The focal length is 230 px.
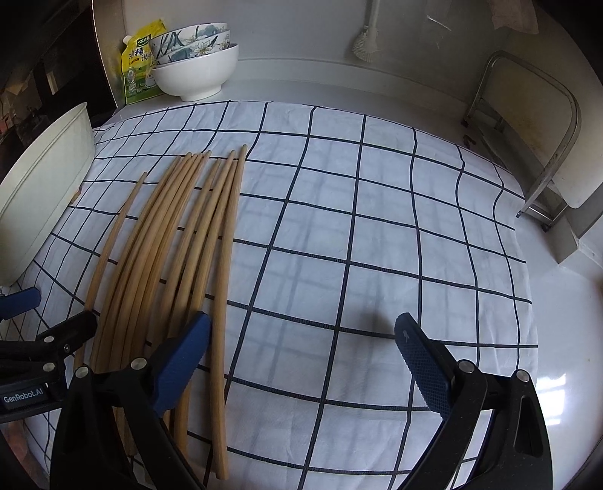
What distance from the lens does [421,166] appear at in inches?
6.75

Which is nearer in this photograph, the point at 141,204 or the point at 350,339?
the point at 350,339

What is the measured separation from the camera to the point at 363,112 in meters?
0.247

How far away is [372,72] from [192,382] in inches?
16.59

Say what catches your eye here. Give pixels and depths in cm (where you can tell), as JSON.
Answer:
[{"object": "dark grid", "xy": [377, 234], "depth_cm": 14.5}, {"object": "metal rack", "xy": [528, 150]}, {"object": "yellow seasoning pouch", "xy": [139, 71]}, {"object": "large white basin", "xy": [41, 188]}]

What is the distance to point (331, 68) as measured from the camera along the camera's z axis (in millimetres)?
273

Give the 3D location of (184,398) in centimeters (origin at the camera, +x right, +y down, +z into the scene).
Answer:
(-5.9, 7.1, 8.9)

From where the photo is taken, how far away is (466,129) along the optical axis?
26.5 centimetres

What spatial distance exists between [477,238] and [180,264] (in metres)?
0.218

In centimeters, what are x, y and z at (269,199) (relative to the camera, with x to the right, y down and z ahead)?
(-2.3, -4.0, 15.7)

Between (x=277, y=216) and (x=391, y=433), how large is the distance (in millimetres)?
146

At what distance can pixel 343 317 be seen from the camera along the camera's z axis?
118mm

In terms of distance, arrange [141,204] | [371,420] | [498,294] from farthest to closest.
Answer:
[141,204]
[498,294]
[371,420]

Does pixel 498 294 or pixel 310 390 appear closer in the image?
pixel 310 390

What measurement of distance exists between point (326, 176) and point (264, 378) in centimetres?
14.5

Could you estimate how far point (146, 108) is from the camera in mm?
274

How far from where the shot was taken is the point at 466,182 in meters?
0.162

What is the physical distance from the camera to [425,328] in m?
0.114
